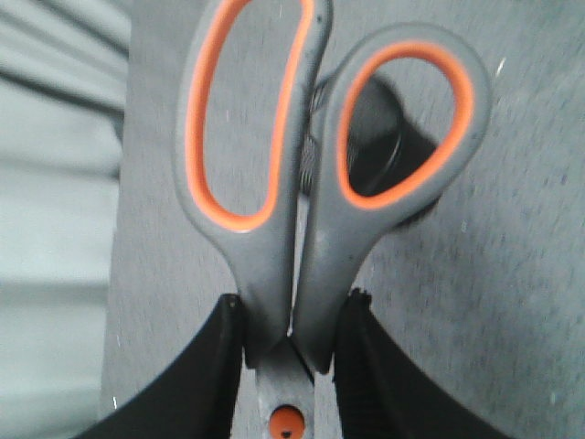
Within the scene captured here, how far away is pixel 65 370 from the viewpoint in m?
0.483

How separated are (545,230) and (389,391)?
26.6 cm

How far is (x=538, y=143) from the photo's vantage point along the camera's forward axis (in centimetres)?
31.0

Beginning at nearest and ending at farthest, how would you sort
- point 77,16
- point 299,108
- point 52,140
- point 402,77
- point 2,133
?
point 299,108 < point 402,77 < point 2,133 < point 52,140 < point 77,16

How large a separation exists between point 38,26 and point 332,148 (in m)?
0.603

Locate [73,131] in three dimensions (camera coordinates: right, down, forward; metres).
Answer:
(-0.290, -0.092, 0.600)

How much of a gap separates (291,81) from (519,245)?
0.824ft

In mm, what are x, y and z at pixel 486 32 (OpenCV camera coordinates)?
(150, -131, 352)

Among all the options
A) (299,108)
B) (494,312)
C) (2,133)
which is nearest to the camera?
(299,108)

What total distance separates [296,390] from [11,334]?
1.455 feet

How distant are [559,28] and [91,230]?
19.95 inches

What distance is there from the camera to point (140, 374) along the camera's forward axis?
0.477 meters

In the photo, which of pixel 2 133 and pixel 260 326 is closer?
pixel 260 326

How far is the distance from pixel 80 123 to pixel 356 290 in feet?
1.948

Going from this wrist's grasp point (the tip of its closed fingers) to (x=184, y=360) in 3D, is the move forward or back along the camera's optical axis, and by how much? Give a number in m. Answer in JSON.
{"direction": "back", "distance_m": 0.036}

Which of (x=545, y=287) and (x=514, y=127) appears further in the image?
(x=514, y=127)

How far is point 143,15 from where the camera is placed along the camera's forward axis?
0.661m

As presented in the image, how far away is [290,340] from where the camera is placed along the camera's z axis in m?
0.113

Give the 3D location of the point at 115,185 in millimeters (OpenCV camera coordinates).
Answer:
(-233, -21, 596)

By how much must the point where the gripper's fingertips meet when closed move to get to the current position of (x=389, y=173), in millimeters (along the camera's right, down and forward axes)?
(60, -50, 162)

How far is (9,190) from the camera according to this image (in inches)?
18.37

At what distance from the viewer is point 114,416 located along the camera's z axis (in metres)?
0.063

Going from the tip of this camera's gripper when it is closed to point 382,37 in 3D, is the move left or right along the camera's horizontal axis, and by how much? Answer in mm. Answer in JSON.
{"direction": "right", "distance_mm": 20}

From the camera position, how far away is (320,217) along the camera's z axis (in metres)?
0.106

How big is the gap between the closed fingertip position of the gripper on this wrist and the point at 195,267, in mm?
370

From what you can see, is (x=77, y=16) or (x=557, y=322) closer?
(x=557, y=322)

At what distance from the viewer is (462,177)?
1.094 feet
